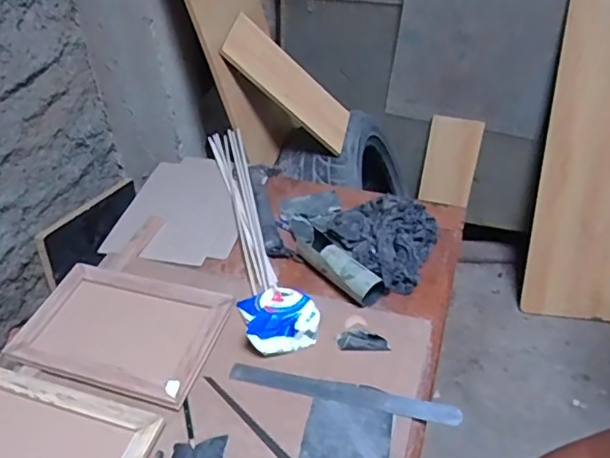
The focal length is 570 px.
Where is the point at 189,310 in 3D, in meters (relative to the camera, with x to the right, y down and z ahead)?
(-0.187, 0.131, 0.910)

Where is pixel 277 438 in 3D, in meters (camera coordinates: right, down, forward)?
(-0.037, 0.279, 0.750)

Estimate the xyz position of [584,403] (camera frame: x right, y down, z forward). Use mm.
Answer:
(782, 489, 1617)

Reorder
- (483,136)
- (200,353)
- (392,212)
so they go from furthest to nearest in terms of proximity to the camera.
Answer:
1. (483,136)
2. (392,212)
3. (200,353)

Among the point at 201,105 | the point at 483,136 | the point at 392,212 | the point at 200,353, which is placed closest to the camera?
the point at 200,353

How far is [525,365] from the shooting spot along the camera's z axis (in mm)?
1713

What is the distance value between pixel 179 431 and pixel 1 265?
670 millimetres

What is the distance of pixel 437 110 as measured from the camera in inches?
69.17

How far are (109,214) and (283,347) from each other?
82.4cm

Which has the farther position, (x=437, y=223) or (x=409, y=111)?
(x=409, y=111)

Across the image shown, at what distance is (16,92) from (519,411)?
1514mm

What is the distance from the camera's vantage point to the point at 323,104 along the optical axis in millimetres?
1391

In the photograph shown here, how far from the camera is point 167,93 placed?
52.18 inches

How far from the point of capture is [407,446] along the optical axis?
2.460 feet

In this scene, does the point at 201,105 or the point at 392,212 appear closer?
the point at 392,212

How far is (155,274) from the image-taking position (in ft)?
3.232

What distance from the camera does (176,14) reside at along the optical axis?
1.205 m

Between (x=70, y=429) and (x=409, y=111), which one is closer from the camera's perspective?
(x=70, y=429)

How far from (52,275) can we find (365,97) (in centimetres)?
105.4

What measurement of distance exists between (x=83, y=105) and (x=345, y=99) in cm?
82.6

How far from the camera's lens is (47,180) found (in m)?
1.259

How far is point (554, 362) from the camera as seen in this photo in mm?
1716

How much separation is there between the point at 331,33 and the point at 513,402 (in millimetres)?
1190
